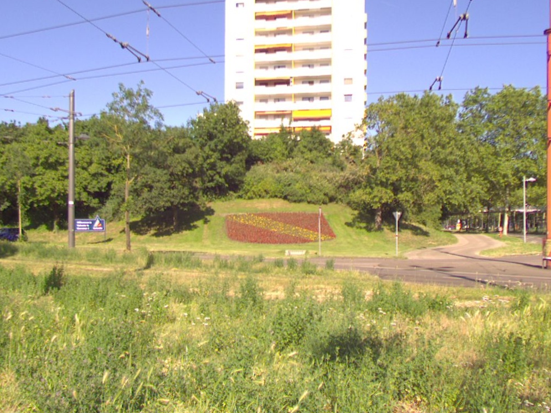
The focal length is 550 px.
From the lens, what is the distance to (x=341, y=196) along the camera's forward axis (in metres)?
54.0

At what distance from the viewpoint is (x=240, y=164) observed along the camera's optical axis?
53.9 metres

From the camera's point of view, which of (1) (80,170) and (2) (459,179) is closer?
(1) (80,170)

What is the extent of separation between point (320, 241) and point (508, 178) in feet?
140

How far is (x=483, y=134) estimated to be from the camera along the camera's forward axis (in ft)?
236

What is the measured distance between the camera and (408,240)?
1887 inches

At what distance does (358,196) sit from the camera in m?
46.2

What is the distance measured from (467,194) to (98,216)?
1741 inches

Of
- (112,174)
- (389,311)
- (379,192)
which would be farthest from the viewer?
(112,174)

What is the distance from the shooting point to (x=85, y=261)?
21.1m

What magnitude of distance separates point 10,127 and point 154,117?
1740 inches

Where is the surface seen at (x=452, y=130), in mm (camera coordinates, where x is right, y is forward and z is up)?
(23297, 73973, 9768)

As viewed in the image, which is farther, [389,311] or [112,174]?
[112,174]

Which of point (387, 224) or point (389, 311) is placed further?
point (387, 224)

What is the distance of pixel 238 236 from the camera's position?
44.8 m

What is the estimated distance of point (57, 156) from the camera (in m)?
52.2

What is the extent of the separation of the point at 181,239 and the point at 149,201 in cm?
458

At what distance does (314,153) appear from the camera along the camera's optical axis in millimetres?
60175

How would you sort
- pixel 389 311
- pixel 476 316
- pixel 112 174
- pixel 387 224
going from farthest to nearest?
pixel 112 174 > pixel 387 224 > pixel 389 311 > pixel 476 316

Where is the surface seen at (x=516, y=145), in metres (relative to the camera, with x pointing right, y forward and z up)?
(30.18, 70.59, 7.44)

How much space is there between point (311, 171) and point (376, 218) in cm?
1137

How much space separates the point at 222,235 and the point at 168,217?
26.0 feet

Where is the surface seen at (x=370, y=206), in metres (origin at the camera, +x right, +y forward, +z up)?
(8.88, 52.33, -0.05)
